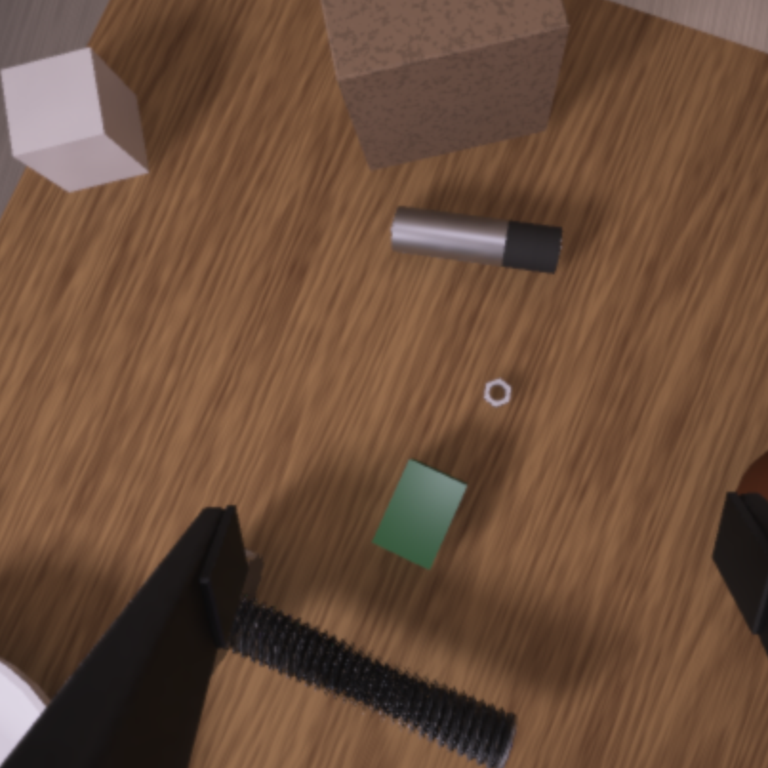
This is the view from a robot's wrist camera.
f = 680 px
1. What direction, left or right, puts the gripper in line with the nut?
right
2. What translation, sideways and vertical only, points the jaws at the bolt at pixel column 366, row 679?
3 centimetres to the left, 11 centimetres down
3. Which direction along each gripper axis, and how far, to get the fingertips on the box at pixel column 446, row 40?
0 centimetres to the left, 8 centimetres up, 13 centimetres forward
4. Determine how far the end effector tips are from the battery.
15 centimetres
5. Which side of the fingers is pixel column 132, row 361 on, and how far over?
13 centimetres to the left
